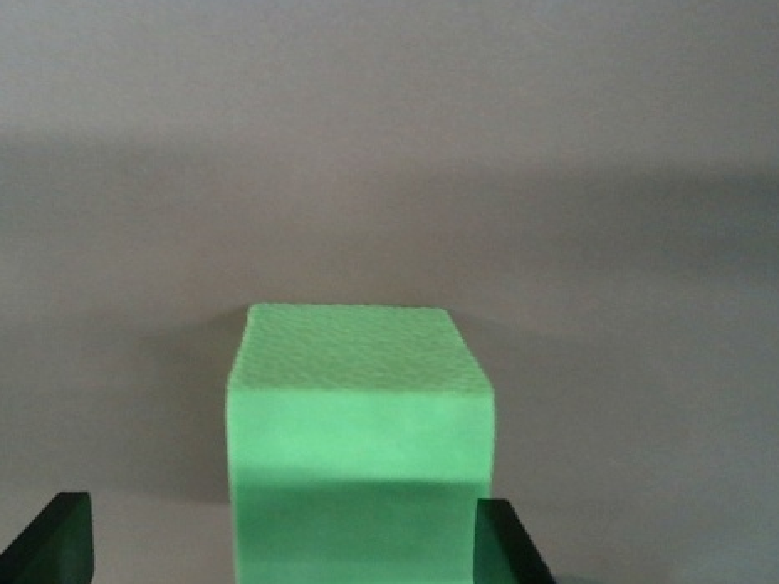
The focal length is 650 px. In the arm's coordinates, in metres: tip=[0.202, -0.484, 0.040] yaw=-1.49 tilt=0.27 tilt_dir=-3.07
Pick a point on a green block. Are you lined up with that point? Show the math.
Green block: at (363, 420)
Spot straight below the gripper: (285, 530)
Offset right in the image ≈ 0.019 m
Offset up in the image ≈ 0.040 m
Image right, in the arm's axes = (cos(yaw), sin(yaw)) = (cos(-1.49), sin(-1.49)) = (0.081, -0.997)
Image up, in the arm's axes = (-sin(yaw), cos(yaw)) = (0.997, 0.081)
Move = offset right × image right + offset up × image up = 0.019 × (0.081, -0.997) + 0.040 × (0.997, 0.081) = (0.041, -0.016) m
Goal = tip + move = (0.202, -0.484) + (0.041, -0.016) = (0.243, -0.500) m
Distance to move = √(0.041² + (-0.016)²) = 0.044 m
Lined up (within 0.02 m)? 0.044 ≥ 0.02, so no
